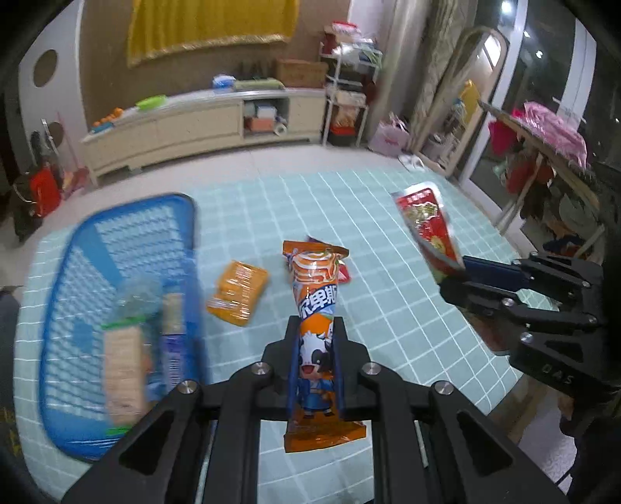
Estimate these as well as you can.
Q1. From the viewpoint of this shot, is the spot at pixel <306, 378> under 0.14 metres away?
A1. yes

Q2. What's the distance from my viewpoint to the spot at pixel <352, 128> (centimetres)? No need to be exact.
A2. approx. 154 centimetres

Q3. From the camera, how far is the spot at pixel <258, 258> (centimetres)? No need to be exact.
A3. approx. 35 centimetres

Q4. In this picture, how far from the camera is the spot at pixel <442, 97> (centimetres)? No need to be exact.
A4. approx. 138 centimetres

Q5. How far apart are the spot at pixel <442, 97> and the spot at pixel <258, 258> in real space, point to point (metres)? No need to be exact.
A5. approx. 2.00 metres

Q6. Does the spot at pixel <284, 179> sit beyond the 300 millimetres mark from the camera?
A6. yes

